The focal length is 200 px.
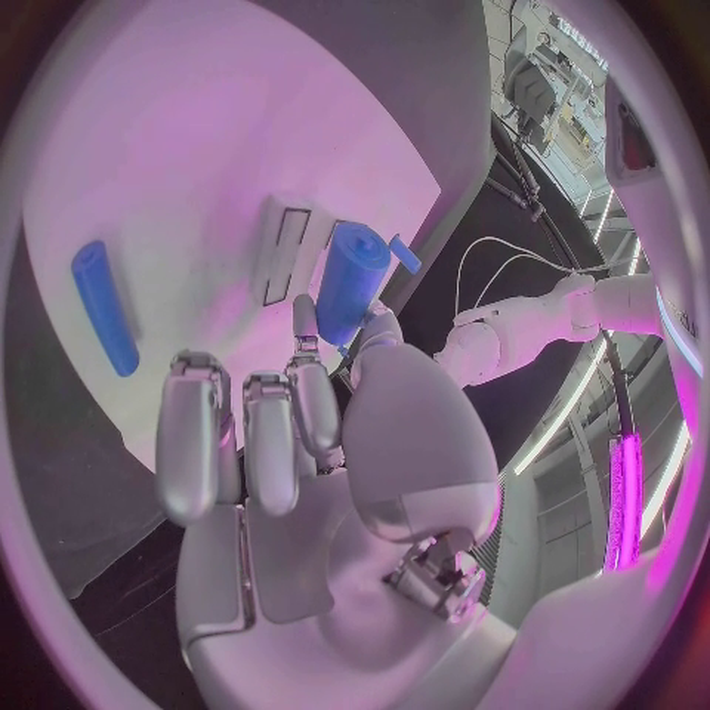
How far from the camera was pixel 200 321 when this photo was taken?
3.97 inches

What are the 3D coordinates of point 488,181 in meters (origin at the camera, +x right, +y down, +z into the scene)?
(0.480, -0.474, 0.485)

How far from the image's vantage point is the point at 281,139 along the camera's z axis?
0.071 meters

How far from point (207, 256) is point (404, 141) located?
16.5cm

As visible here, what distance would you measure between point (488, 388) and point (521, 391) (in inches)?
6.95

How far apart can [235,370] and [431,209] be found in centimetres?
33.4

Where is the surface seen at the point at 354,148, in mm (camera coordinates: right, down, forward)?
(4, -107, 104)

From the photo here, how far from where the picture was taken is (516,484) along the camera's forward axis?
5.013 ft

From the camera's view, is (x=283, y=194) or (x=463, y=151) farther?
(x=463, y=151)

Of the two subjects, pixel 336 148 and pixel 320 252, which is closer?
pixel 336 148

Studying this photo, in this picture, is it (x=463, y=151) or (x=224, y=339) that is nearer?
(x=224, y=339)

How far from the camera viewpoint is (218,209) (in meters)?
0.071

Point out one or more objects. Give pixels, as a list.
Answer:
- blue cylinder (354,278)
- blue bar (104,306)
- board (222,148)

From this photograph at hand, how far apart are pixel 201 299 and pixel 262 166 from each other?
65 millimetres

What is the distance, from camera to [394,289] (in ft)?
1.488

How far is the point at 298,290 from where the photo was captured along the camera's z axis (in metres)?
0.139

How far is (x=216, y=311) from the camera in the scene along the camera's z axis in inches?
4.22

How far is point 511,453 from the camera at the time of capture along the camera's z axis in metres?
0.826
